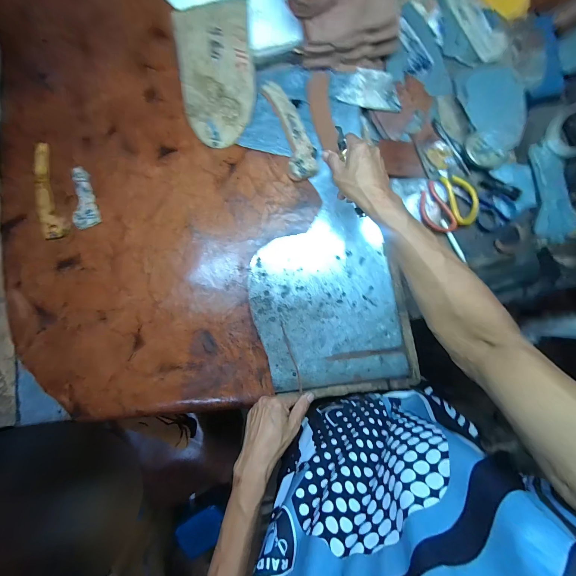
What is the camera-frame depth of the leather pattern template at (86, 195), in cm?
55.1
